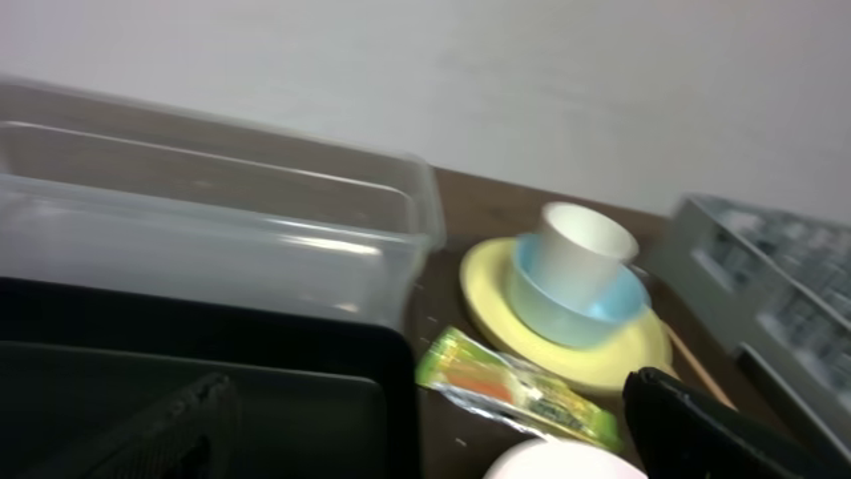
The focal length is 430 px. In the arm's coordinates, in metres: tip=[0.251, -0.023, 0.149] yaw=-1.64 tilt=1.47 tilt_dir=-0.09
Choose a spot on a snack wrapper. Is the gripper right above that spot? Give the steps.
Snack wrapper: pixel (492, 383)
Spot straight below the gripper: below the picture
Error right in the picture ≈ 0.088 m
Error up in the picture ≈ 0.140 m
Picture right, in the arm's axes = (cos(yaw), sin(yaw)) = (cos(-1.64), sin(-1.64)) = (-0.069, -0.998)
Picture up, in the arm's axes = (-sin(yaw), cos(yaw)) = (0.998, -0.069)
Move = error right · picture right + error up · picture up = 0.088 · (-0.069, -0.998) + 0.140 · (0.998, -0.069) = (0.134, -0.097) m
Target = tip + move = (0.251, -0.023) + (0.134, -0.097) = (0.385, -0.120) m
Distance to move = √(0.134² + (-0.097)²) = 0.165 m
Lined up (within 0.02 m)? 0.165 ≥ 0.02, so no
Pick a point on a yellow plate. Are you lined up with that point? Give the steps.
Yellow plate: pixel (595, 367)
Spot straight below the gripper: below the picture
Error right in the picture ≈ 0.179 m
Error up in the picture ≈ 0.175 m
Picture right, in the arm's axes = (cos(yaw), sin(yaw)) = (cos(-1.64), sin(-1.64)) = (-0.069, -0.998)
Picture up, in the arm's axes = (-sin(yaw), cos(yaw)) = (0.998, -0.069)
Move = error right · picture right + error up · picture up = 0.179 · (-0.069, -0.998) + 0.175 · (0.998, -0.069) = (0.162, -0.191) m
Target = tip + move = (0.251, -0.023) + (0.162, -0.191) = (0.413, -0.214) m
Distance to move = √(0.162² + (-0.191)²) = 0.250 m
Lined up (within 0.02 m)? 0.250 ≥ 0.02, so no
